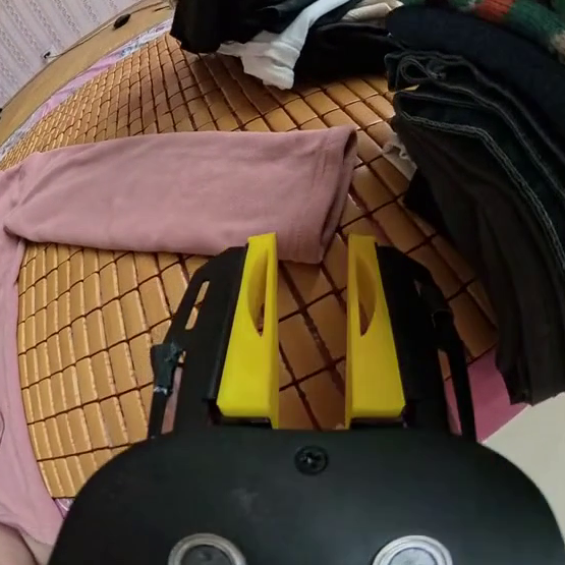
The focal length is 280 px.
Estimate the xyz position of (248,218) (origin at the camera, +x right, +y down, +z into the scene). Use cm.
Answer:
(-2.7, -5.0, 22.1)

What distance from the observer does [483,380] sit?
0.485ft

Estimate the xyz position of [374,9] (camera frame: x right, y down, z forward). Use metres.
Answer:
(0.094, -0.297, 0.209)

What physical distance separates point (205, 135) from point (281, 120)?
81 mm

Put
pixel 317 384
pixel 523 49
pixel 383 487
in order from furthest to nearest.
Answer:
pixel 317 384 > pixel 523 49 > pixel 383 487

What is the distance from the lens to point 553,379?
0.093m

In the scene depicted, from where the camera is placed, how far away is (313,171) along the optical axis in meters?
0.218

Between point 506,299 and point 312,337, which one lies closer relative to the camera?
point 506,299

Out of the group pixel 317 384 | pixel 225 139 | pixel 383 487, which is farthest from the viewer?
pixel 225 139

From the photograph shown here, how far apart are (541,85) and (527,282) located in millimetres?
88

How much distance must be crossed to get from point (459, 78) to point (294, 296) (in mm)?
173

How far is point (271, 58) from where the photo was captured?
0.799 ft

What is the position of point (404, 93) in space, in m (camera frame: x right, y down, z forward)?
(0.080, -0.124, 0.150)

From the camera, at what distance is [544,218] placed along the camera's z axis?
3.32 inches

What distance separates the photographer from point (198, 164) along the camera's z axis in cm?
25.2

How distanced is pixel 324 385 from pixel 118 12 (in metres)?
1.814

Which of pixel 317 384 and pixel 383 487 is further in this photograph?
pixel 317 384

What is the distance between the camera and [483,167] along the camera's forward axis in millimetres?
109

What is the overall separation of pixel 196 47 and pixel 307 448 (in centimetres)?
41.7

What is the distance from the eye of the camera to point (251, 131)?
0.887 feet

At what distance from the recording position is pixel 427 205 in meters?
0.182

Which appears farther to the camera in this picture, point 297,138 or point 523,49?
point 297,138

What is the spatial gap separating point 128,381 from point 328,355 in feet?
0.521
